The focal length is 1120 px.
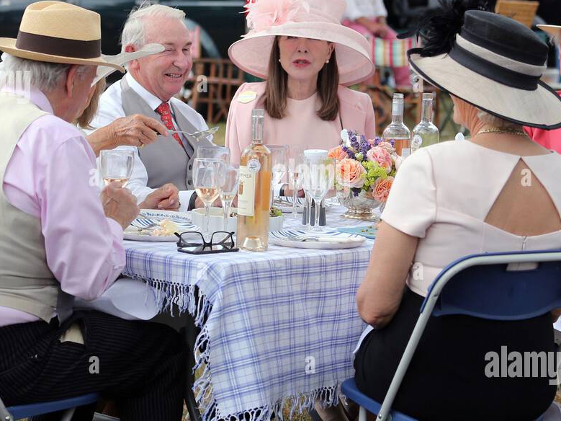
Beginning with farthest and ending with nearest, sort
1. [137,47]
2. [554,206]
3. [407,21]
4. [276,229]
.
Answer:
[407,21] > [137,47] > [276,229] > [554,206]

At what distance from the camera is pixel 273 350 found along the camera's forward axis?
10.5 feet

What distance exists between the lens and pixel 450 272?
8.85 feet

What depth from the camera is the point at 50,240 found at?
2.99 m

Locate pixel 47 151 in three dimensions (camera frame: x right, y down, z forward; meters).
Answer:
(-0.61, -0.16, 2.98)

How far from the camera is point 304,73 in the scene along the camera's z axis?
15.8 ft

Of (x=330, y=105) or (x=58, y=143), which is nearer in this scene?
(x=58, y=143)

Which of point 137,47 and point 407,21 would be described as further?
point 407,21

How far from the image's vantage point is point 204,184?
11.3 feet

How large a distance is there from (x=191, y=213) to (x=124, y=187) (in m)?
0.30

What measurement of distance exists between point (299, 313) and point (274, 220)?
0.45 metres

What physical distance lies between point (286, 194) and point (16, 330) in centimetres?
130

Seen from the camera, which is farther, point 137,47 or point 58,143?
point 137,47

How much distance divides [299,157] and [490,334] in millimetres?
1326

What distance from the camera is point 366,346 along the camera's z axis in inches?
126

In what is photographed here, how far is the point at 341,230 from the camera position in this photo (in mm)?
3675

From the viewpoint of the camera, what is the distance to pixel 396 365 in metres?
3.03

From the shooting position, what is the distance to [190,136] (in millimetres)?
4418

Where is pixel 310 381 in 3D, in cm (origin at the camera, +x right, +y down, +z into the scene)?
(9, 51, 332)

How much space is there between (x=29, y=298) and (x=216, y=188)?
0.70 meters

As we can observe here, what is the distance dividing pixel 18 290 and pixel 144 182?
1225 millimetres

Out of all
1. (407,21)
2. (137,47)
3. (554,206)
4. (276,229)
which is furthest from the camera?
(407,21)

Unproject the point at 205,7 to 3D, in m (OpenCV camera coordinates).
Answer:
(-0.73, -1.99, 11.00)
